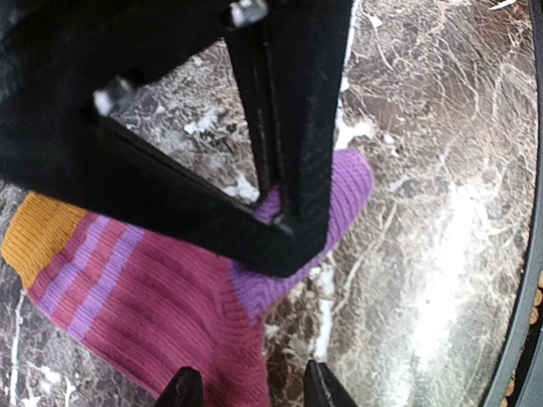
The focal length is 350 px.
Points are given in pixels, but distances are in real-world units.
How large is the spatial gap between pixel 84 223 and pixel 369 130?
144 mm

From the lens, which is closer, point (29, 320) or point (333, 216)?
point (333, 216)

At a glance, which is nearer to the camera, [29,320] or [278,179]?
[278,179]

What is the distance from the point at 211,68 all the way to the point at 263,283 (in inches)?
5.56

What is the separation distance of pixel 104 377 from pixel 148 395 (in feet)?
0.08

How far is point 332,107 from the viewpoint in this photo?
0.202 feet

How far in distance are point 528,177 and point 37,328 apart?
0.27 metres

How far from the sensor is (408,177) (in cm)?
14.7

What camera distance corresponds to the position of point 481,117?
149mm

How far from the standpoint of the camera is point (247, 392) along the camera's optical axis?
0.378ft

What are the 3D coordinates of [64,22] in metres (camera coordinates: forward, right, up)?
(0.028, -0.021, 0.019)

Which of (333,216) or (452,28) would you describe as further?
(452,28)

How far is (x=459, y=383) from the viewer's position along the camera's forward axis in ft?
0.38

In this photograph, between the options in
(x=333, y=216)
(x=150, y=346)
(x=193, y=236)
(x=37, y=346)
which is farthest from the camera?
(x=37, y=346)

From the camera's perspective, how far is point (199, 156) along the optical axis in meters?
0.17

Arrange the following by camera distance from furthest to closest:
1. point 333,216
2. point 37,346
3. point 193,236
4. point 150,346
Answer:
point 37,346
point 150,346
point 333,216
point 193,236

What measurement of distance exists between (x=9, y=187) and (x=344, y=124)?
0.21 metres

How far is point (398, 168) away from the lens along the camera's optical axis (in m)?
0.15

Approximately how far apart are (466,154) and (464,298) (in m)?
0.07

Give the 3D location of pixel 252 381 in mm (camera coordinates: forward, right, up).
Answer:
(115, -6, -65)

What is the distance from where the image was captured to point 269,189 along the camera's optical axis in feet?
0.26

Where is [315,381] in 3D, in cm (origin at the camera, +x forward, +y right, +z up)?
(7.7, 1.1, -4.4)

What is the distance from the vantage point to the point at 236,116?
0.560ft
